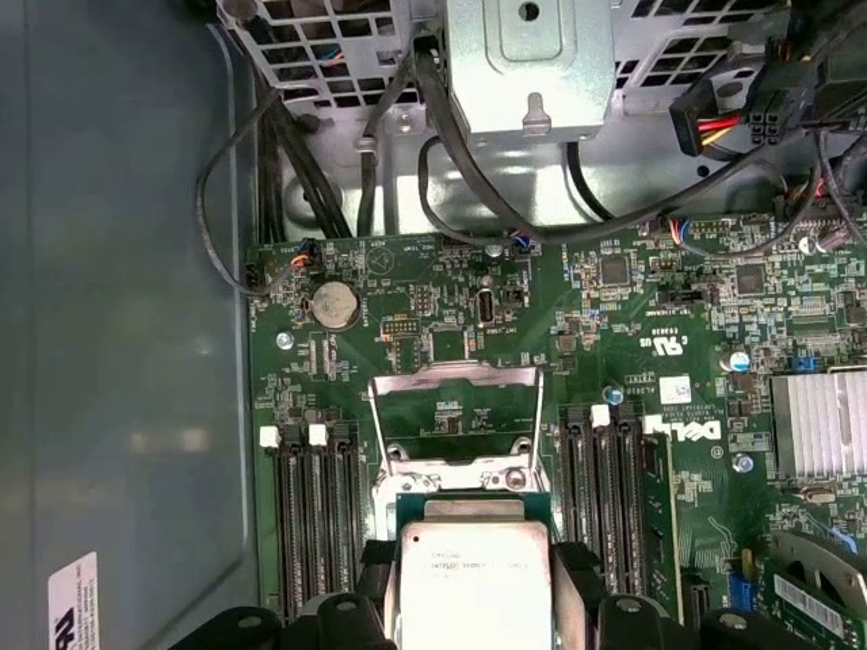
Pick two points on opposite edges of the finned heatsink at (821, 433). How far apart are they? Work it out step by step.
Actual size ≈ 4.2 cm
Edge pixels: (818, 374), (824, 477)
Size in the image = √((824 - 818)² + (477 - 374)²) = 103 px
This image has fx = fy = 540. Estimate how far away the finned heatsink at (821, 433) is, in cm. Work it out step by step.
Depth = focal length · actual size / size in the image = 540 · 4.2 / 103 = 22.0 cm
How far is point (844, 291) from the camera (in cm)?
22.8
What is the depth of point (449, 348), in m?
0.235
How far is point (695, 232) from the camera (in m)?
0.233
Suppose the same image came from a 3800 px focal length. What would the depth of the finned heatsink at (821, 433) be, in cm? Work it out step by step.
Depth = focal length · actual size / size in the image = 3800 · 4.2 / 103 = 155.0 cm
